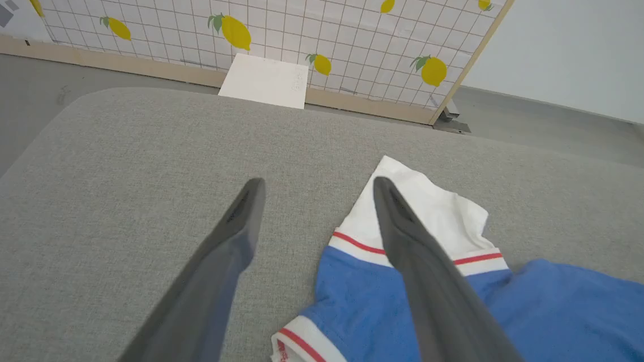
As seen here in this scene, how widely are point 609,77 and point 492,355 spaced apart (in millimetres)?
1358

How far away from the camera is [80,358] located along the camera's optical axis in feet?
0.562

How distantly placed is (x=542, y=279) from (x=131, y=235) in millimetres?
351

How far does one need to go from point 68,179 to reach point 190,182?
0.114 metres

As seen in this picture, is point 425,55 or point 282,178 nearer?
point 282,178

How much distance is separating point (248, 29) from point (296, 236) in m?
0.635

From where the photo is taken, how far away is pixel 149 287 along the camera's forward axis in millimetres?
202

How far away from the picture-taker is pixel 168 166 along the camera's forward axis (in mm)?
267

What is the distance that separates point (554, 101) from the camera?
1.028 m

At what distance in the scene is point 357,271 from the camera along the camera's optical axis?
0.779ft

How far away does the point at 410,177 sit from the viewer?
31.0cm

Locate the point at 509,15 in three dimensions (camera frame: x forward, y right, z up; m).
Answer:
(0.777, 0.533, 0.470)

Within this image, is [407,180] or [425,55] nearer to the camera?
[407,180]

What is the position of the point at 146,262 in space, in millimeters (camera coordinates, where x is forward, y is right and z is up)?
(212, -138, -64)

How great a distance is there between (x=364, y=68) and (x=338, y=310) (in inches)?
27.31

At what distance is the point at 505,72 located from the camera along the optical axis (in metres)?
0.933

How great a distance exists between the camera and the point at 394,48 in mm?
717

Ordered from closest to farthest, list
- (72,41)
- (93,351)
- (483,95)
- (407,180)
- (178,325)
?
1. (178,325)
2. (93,351)
3. (407,180)
4. (72,41)
5. (483,95)

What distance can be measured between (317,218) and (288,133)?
11.5cm

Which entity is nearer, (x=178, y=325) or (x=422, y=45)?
(x=178, y=325)

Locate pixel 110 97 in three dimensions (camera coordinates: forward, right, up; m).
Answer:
(0.319, -0.261, 0.103)

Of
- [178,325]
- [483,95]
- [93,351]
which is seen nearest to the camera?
[178,325]

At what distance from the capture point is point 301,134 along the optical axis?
0.326 metres
